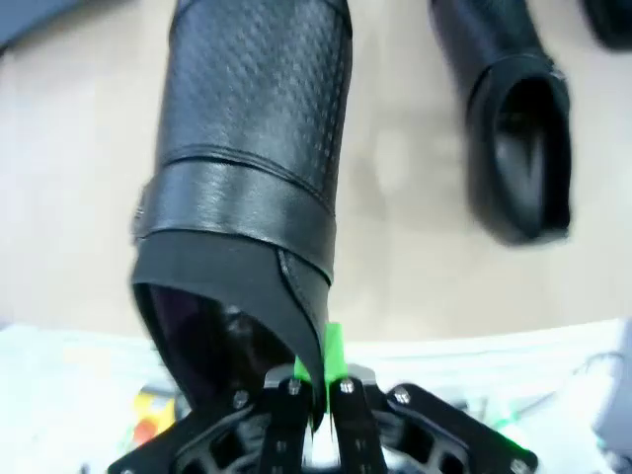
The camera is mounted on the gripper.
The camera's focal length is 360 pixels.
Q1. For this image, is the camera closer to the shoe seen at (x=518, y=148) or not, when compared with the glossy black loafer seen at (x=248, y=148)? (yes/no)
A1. No

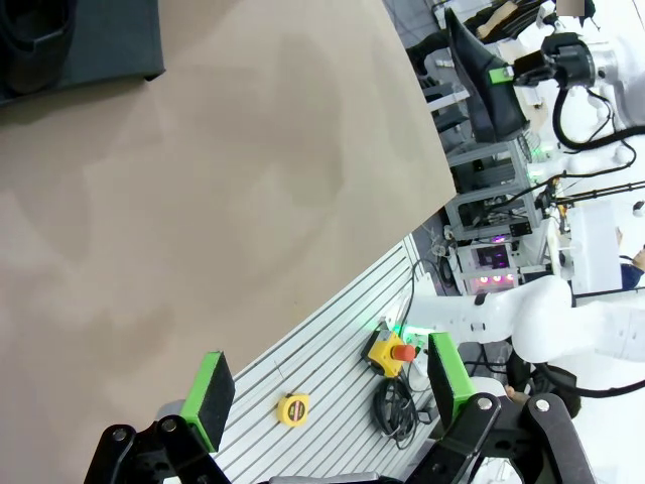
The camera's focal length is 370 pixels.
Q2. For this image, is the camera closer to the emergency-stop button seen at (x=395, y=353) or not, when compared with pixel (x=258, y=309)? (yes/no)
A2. No

